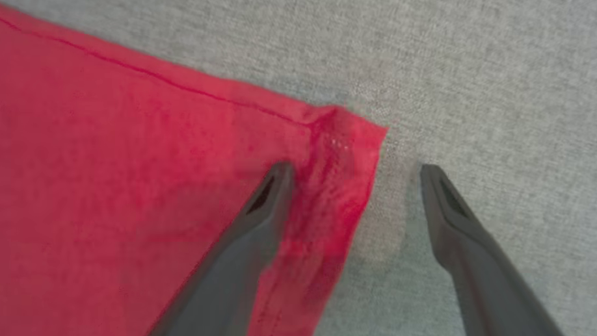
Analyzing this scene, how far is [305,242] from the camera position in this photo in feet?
0.350

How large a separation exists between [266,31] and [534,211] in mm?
112

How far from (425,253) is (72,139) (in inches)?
4.65

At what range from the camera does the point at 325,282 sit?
110mm

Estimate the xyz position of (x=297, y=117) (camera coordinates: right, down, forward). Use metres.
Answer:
(0.000, -0.016, 0.101)

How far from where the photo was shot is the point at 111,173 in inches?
4.12

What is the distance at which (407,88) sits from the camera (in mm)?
101

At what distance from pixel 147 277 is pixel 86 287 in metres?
0.020

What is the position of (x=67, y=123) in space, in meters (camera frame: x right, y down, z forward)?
(-0.069, -0.014, 0.103)

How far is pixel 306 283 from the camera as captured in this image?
0.110 meters

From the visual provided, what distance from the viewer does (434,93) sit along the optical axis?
0.331ft

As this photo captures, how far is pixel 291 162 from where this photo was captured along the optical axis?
0.337 ft

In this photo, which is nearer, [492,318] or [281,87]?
[492,318]

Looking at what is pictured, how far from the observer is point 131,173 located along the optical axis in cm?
10.4

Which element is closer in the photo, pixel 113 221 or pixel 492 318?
pixel 492 318

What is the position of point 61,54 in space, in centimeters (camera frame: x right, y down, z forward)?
(-7.0, -3.4, 10.0)

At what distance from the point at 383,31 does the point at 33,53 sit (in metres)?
0.107

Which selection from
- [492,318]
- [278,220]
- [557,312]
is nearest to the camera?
[492,318]

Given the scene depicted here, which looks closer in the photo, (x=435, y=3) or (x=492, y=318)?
(x=492, y=318)

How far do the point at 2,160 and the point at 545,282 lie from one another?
187 millimetres

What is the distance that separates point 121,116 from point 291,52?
55 millimetres

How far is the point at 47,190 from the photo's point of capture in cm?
10.6

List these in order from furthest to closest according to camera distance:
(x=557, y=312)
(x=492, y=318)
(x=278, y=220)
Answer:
(x=557, y=312)
(x=278, y=220)
(x=492, y=318)
